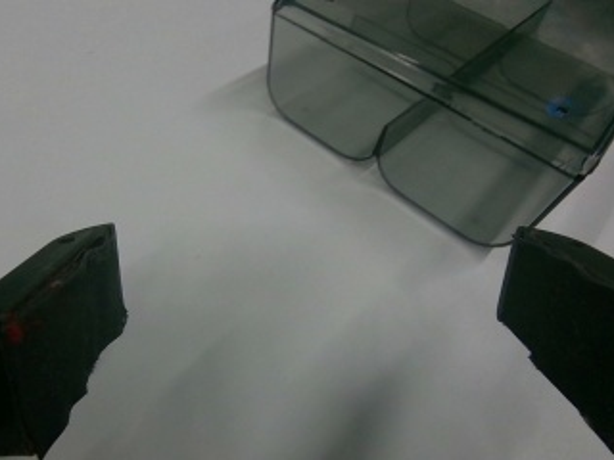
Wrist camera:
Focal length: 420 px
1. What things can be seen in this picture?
Two dark gripper fingers, a see-through grey divided container, a small blue spot, a white surface
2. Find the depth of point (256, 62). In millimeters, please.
217 millimeters
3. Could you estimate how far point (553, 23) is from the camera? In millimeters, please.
259 millimeters
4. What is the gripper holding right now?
Nothing
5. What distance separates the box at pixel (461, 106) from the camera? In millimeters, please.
134 millimeters
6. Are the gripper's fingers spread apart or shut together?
The gripper is open, with its fingers spread wide apart.
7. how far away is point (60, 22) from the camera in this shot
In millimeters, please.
214 millimeters
